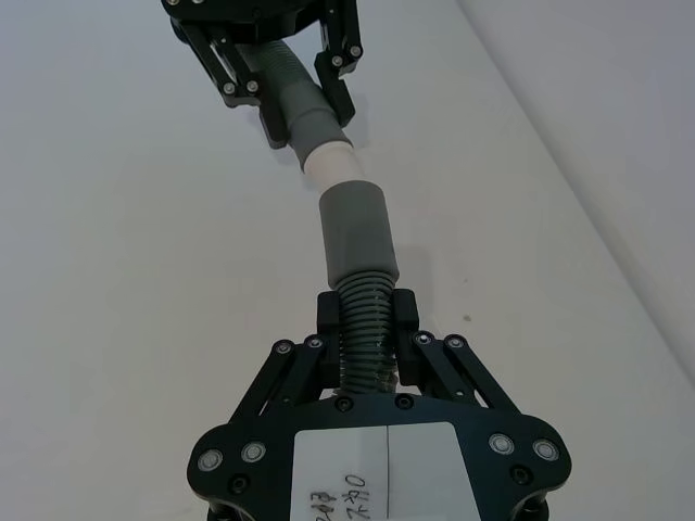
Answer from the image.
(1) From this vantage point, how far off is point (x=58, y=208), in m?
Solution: The z-distance from the camera to point (x=58, y=208) is 0.269 m.
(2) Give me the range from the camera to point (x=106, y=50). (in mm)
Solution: Looking through the camera, point (x=106, y=50) is about 336 mm away.
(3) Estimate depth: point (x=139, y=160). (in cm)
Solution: Point (x=139, y=160) lies at roughly 29.4 cm from the camera.
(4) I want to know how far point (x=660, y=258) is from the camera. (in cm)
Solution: The camera sees point (x=660, y=258) at a depth of 32.5 cm.
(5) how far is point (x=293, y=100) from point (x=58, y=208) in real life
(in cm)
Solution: In the real scene, point (x=58, y=208) and point (x=293, y=100) are separated by 19.0 cm, point to point.
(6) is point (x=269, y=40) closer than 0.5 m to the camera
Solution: yes
